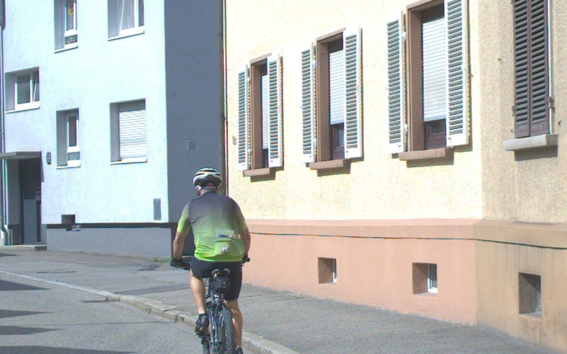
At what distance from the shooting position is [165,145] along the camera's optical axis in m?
39.0

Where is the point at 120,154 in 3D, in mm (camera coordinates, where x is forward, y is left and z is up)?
(40896, 3748, 521)

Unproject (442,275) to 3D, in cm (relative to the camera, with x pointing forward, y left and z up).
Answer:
(1883, -169, -103)

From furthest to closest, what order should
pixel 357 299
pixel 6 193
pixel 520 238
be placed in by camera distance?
pixel 6 193
pixel 357 299
pixel 520 238

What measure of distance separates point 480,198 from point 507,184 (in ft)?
2.90

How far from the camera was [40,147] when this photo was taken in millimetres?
44974

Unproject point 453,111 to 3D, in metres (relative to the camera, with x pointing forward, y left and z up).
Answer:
(18.58, -1.78, 0.68)

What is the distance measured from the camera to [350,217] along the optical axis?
2181 centimetres

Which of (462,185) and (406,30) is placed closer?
(462,185)

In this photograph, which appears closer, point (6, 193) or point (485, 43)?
point (485, 43)

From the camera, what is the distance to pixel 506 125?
1669 centimetres

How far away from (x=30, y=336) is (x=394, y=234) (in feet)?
13.7

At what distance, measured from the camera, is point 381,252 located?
2043 cm

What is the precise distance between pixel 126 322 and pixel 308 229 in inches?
129

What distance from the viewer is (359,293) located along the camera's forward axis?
837 inches

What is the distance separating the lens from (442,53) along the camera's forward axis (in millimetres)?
18970

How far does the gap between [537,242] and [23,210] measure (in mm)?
32023

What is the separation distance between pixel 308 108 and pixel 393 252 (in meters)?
4.18

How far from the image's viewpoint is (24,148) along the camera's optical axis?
4582cm

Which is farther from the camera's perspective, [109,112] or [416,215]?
[109,112]

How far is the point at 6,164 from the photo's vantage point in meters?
47.5

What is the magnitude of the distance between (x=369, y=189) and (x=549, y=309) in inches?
235

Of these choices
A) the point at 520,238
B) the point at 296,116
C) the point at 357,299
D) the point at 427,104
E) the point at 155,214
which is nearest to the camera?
the point at 520,238
